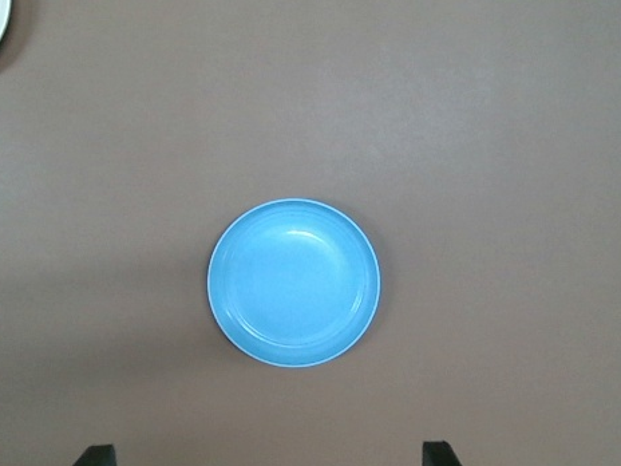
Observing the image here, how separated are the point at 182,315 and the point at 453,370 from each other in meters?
0.34

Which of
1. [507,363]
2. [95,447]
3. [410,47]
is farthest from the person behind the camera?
[507,363]

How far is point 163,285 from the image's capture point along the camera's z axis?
614 millimetres

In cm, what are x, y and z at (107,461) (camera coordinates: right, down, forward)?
(-5.6, 6.4, 13.9)

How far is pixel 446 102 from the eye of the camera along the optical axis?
0.59m

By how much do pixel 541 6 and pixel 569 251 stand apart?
27.8cm

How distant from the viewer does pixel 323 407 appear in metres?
0.63

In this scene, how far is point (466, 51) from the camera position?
590 millimetres

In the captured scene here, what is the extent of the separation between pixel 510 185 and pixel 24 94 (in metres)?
0.57

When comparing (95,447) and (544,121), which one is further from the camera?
(544,121)

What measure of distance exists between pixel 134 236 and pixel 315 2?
13.19 inches

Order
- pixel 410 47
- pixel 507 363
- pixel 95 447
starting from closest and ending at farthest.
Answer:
pixel 95 447, pixel 410 47, pixel 507 363

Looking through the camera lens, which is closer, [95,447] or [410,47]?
[95,447]

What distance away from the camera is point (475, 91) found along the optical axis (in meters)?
0.59

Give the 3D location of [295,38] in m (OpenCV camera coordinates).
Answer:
(-0.017, -0.216, 0.587)

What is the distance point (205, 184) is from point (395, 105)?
23.5cm

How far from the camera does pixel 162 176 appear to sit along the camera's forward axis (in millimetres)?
601

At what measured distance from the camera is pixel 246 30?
58.6 cm

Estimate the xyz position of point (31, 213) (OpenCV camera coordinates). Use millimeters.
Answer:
(-328, -22, 603)

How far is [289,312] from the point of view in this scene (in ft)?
2.02

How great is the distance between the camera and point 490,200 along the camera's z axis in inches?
23.90

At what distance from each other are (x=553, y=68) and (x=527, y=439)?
447 millimetres
